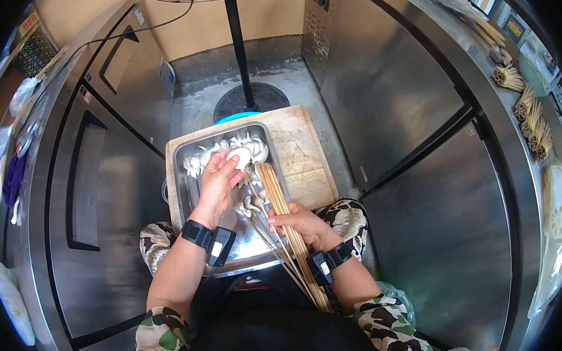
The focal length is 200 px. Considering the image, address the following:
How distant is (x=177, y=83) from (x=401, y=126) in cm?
122.6

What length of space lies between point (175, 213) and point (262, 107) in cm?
73.0

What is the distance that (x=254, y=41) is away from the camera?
3.203 ft

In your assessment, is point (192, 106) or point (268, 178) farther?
point (192, 106)

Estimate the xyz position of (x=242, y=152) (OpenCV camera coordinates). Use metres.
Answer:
(-0.079, -0.048, 0.401)

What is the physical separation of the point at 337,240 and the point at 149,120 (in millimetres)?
763

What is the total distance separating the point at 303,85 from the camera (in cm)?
117.6

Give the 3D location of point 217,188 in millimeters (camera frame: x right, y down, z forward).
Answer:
(-114, 24, 344)

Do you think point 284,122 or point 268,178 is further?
point 284,122

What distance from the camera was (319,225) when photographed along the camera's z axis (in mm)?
370

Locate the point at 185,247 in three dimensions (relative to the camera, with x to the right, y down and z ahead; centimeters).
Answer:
(-15.6, 11.8, 28.4)

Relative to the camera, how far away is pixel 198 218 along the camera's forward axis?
1.039 ft

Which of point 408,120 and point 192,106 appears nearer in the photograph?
point 408,120

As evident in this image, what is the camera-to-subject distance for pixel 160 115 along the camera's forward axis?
0.730 metres

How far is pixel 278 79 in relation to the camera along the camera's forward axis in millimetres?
1172

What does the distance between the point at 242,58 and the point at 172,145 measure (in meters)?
0.436

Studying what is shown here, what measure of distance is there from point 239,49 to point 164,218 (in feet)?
2.233

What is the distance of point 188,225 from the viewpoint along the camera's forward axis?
0.308 m

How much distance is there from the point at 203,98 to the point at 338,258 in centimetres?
115.4

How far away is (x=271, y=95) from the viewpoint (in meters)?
1.076

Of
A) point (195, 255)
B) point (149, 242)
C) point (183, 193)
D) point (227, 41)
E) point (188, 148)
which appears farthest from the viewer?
point (227, 41)

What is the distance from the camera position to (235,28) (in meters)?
0.541

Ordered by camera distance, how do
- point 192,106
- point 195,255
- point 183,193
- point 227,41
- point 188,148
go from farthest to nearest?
point 192,106 → point 227,41 → point 188,148 → point 183,193 → point 195,255
